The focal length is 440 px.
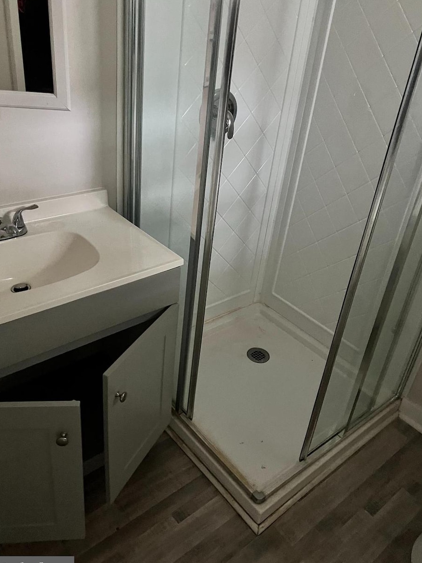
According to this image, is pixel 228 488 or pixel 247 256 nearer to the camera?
pixel 228 488

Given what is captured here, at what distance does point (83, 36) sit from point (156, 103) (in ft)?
0.93

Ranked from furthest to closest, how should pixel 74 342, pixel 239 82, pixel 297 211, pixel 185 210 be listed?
pixel 297 211, pixel 239 82, pixel 185 210, pixel 74 342

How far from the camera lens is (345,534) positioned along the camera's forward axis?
1479 mm

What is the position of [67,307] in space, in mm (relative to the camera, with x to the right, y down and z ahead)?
(-360, 64, 1114)

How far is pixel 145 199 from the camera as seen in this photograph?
1595 mm

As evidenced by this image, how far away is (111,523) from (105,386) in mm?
590

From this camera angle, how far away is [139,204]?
1.60 m

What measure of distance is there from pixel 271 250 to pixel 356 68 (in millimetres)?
938

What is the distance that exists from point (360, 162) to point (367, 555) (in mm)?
1462

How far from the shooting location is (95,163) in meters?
1.52

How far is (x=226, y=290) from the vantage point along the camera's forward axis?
7.57 feet

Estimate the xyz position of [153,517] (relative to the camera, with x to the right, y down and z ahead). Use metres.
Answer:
(-0.19, 0.77, 1.46)

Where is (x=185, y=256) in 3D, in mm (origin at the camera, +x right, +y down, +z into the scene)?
(-87, -85, 1491)

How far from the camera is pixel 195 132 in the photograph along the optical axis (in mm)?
1348

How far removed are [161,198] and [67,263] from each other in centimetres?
41

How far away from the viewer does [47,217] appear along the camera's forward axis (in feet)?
4.78

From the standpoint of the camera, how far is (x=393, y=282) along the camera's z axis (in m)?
1.50

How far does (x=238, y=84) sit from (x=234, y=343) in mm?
1196

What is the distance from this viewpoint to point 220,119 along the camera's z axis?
117 centimetres

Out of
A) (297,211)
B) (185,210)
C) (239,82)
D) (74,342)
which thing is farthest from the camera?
(297,211)

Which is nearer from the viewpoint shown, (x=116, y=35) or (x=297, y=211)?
(x=116, y=35)

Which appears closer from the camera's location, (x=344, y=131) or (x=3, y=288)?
(x=3, y=288)
